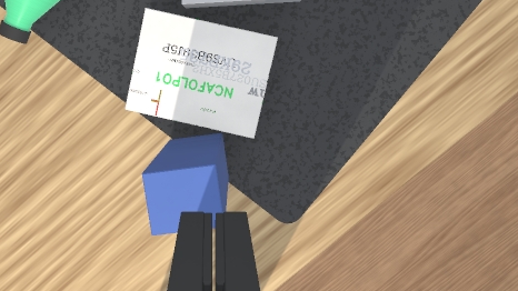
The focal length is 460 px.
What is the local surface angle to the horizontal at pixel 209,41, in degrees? 0 deg
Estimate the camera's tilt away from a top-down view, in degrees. 11 deg
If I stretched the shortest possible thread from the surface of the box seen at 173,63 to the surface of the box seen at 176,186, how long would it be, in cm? 0.6cm
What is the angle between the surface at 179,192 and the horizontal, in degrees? 0 deg
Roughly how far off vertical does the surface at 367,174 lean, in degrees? 90 deg
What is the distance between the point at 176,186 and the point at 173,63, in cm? 15.8cm
